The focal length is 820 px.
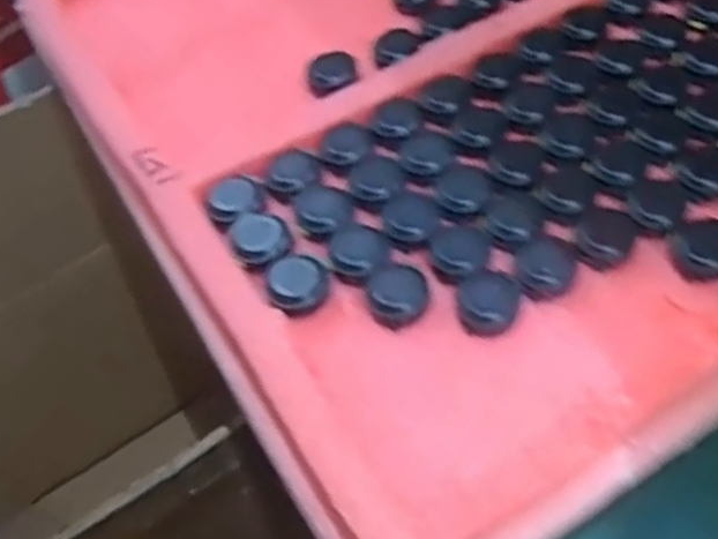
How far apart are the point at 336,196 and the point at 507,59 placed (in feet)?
0.429

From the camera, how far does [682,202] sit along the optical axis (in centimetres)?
37.9

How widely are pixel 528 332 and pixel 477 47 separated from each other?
18.1 cm

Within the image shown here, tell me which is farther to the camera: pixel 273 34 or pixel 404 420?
pixel 273 34

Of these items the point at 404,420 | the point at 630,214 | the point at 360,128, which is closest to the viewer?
the point at 404,420

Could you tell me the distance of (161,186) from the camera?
0.416 metres

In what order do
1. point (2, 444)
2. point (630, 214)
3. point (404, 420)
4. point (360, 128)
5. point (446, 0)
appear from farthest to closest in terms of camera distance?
point (2, 444) > point (446, 0) > point (360, 128) > point (630, 214) > point (404, 420)

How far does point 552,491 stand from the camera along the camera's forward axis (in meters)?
0.329

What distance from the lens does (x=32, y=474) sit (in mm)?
1062

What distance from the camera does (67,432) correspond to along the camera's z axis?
3.469 feet

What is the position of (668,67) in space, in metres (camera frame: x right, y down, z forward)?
(0.168, -0.109, 0.430)

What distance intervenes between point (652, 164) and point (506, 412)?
0.493 feet

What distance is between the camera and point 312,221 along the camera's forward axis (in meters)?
0.400

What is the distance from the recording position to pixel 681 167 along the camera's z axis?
1.283 ft

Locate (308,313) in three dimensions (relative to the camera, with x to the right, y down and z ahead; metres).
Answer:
(-0.022, 0.020, 0.373)

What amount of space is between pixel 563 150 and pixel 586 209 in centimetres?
4.0

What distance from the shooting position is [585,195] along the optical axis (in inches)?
15.39

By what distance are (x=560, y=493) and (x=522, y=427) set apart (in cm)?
3.1

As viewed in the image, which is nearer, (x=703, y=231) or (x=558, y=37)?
(x=703, y=231)

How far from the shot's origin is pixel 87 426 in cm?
106.8

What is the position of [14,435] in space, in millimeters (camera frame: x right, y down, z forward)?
(-410, 200, 1027)

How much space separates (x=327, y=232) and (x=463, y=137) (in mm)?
89
